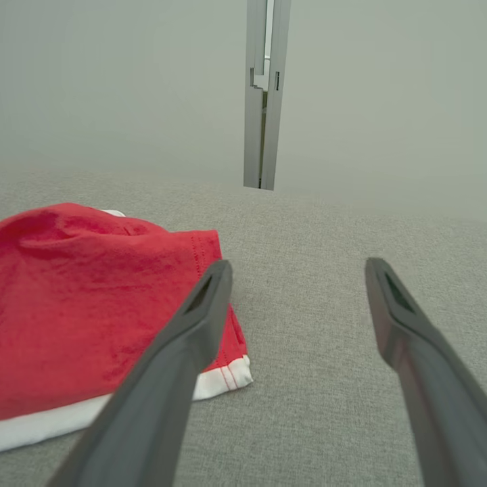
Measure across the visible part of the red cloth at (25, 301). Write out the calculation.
Real span: about 12.1 cm
Opposite edges: (7, 219), (50, 408)
Apparent span = sqrt((50 - 7)^2 + (408 - 219)^2) = 194 px
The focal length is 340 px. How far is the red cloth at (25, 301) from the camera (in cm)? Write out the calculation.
Distance = focal length * real span / apparent span = 340 * 12.1 / 194 = 21.2 cm
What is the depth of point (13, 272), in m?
0.21
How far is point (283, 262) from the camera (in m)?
0.32
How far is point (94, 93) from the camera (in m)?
0.74
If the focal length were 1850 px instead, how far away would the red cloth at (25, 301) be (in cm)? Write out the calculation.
Distance = focal length * real span / apparent span = 1850 * 12.1 / 194 = 115.4 cm
